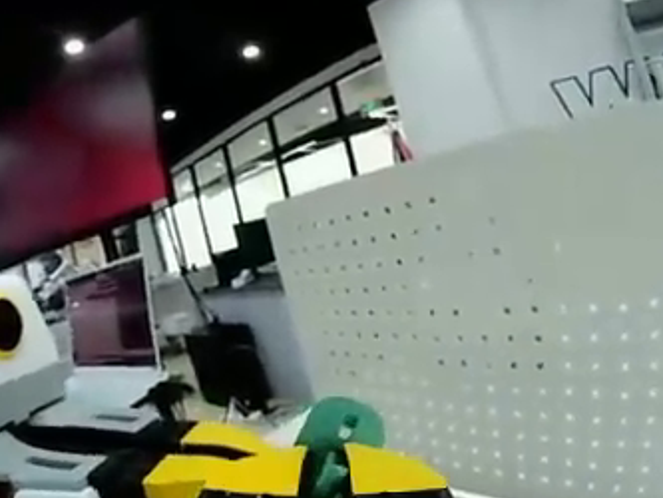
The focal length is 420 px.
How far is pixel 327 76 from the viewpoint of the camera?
13.284 feet

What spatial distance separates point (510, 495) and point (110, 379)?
77.4cm

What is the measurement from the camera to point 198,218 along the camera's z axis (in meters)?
6.021

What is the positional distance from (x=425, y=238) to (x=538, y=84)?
8.345 ft

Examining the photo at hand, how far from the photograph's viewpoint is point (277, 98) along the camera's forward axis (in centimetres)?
455.5

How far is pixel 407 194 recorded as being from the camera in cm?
37.6

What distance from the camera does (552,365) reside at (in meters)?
0.308

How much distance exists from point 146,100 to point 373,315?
0.495 m

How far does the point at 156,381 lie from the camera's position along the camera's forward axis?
71.7cm

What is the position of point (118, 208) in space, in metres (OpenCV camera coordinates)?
(-0.363, -0.070, 0.652)

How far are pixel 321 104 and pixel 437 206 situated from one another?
4.120 meters

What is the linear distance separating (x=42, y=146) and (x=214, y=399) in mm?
2322

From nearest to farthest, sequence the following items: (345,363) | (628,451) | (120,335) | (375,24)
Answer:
(628,451) < (345,363) < (120,335) < (375,24)

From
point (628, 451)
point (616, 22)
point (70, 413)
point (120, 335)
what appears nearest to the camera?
point (70, 413)

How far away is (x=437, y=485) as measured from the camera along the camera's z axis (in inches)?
3.36

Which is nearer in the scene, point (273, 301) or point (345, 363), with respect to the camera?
point (345, 363)

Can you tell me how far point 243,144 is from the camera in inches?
204.30

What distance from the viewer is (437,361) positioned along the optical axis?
1.295ft

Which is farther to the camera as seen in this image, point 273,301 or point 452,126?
point 452,126

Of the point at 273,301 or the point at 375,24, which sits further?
the point at 375,24

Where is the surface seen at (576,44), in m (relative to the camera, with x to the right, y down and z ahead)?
(1.526, -1.271, 2.075)

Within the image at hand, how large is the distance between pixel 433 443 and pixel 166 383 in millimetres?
531

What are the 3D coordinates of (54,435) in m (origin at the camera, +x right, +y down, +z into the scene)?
(-0.116, 0.078, 0.137)
